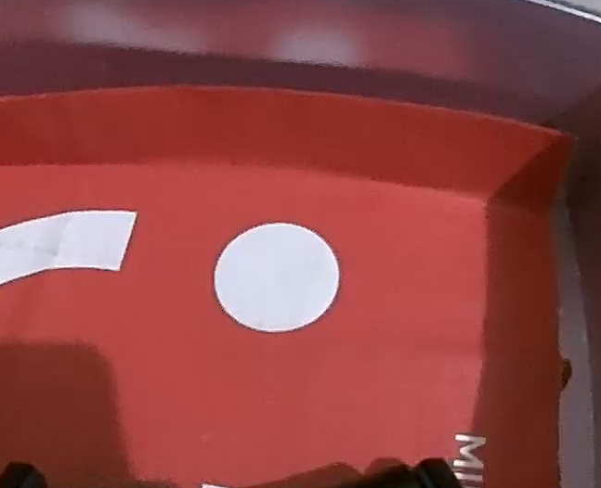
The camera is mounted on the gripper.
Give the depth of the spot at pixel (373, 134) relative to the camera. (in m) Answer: 0.156 metres
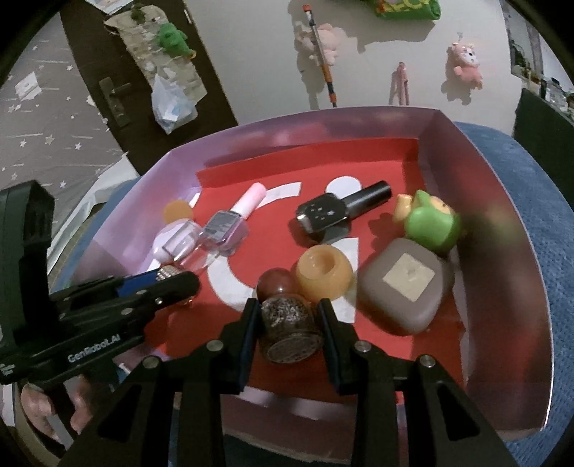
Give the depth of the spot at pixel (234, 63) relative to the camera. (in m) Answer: 0.937 metres
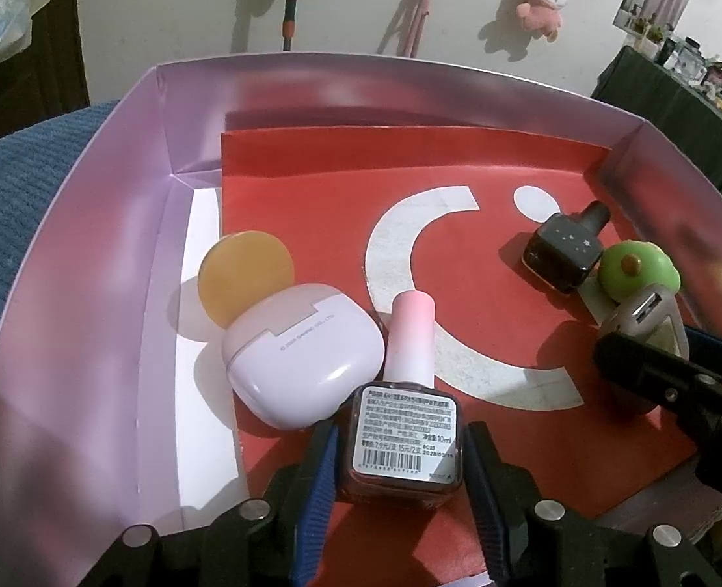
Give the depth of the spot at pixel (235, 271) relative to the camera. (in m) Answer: 0.133 metres
